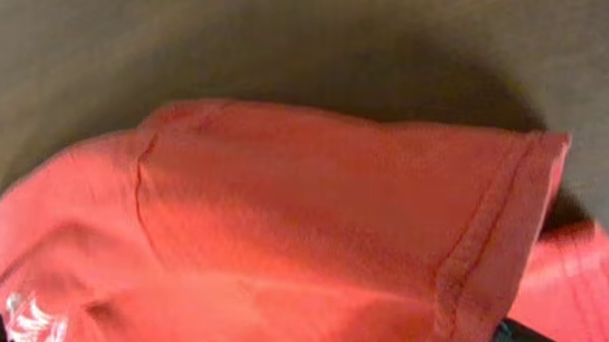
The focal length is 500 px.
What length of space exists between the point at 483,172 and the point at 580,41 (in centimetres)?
7.1

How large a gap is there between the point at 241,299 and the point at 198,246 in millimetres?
52

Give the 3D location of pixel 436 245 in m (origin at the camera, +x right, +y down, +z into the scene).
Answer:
(0.055, 0.032, 0.223)

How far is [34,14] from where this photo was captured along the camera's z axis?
13.66 inches

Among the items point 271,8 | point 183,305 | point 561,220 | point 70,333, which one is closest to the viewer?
point 561,220

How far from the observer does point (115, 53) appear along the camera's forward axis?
0.33 metres

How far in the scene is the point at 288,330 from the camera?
11.03 inches

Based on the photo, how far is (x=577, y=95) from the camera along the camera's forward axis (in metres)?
0.23

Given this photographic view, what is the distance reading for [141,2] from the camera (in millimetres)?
314

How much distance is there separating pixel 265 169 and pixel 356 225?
0.05m

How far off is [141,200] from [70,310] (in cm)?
12.9

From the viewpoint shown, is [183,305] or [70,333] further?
[70,333]

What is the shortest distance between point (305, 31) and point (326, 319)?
0.504ft

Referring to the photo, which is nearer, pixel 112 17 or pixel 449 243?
pixel 449 243

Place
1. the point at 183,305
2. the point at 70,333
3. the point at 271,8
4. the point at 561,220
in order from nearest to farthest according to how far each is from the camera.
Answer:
the point at 561,220 → the point at 271,8 → the point at 183,305 → the point at 70,333

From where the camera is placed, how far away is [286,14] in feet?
0.92

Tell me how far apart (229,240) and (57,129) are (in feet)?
0.63

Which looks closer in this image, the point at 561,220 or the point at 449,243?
the point at 449,243

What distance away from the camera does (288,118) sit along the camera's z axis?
10.64 inches

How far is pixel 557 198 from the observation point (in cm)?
24.4

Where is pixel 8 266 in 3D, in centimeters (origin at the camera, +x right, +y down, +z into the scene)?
(-22.5, 7.3, 35.8)

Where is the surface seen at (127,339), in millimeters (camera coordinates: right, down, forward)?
(-121, 115, 332)

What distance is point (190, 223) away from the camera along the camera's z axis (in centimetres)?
25.5
